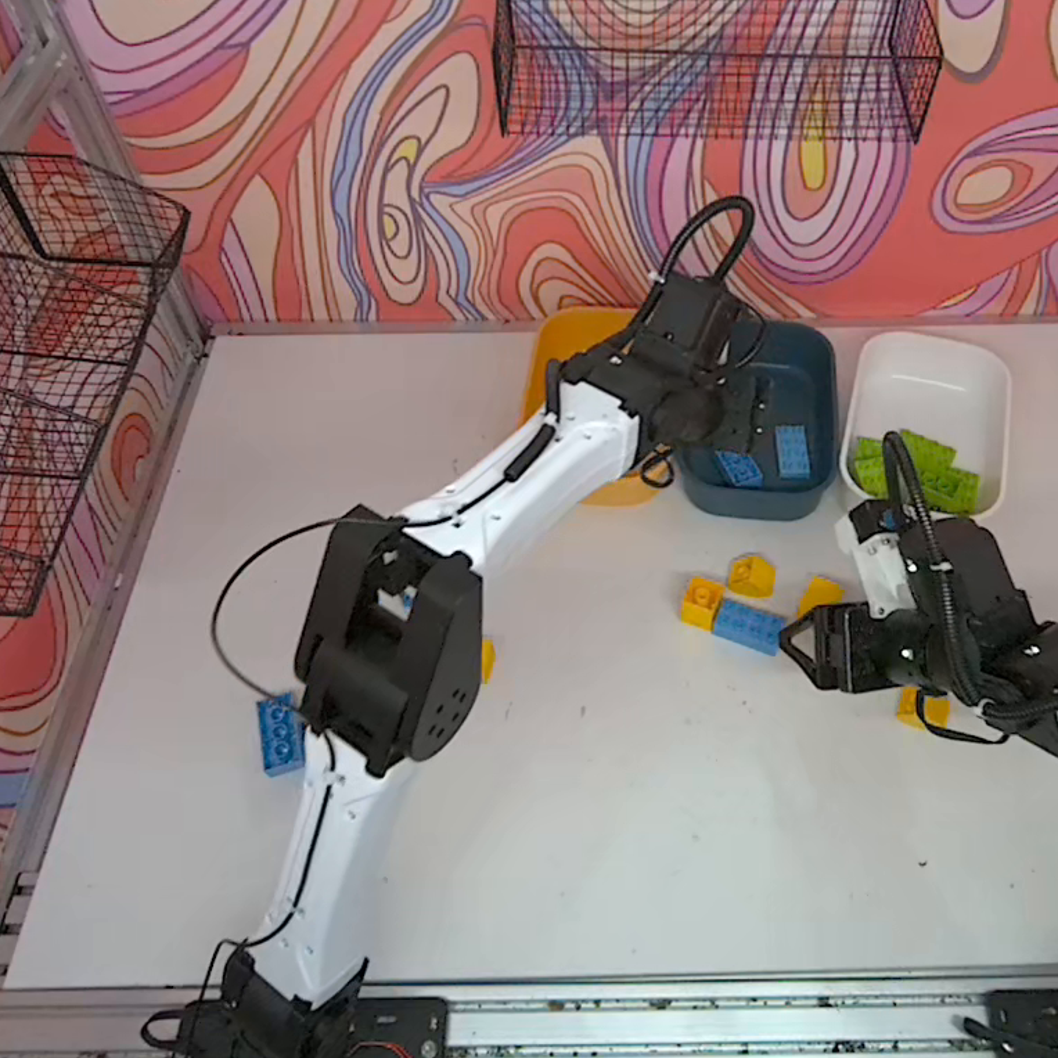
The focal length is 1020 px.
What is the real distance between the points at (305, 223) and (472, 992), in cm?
81.6
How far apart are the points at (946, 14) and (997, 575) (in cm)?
60.2
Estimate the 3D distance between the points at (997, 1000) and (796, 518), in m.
0.455
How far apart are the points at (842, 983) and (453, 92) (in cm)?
89.7
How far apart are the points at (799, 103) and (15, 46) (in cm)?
75.9
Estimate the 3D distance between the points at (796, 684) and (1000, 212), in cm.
60.7
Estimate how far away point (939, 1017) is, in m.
0.778
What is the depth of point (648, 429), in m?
0.706
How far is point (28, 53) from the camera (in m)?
0.950
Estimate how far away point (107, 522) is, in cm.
108.8
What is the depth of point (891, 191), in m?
1.157
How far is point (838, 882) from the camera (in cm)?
82.9
